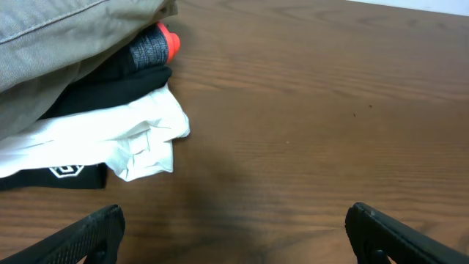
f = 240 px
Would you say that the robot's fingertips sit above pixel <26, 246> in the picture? Yes.
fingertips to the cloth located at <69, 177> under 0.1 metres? No
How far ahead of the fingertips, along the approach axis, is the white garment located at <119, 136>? Close to 4.0 inches.
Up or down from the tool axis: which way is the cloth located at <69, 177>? Move the gripper down.
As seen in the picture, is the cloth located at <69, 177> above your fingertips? Yes.
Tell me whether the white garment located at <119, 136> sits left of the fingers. Yes
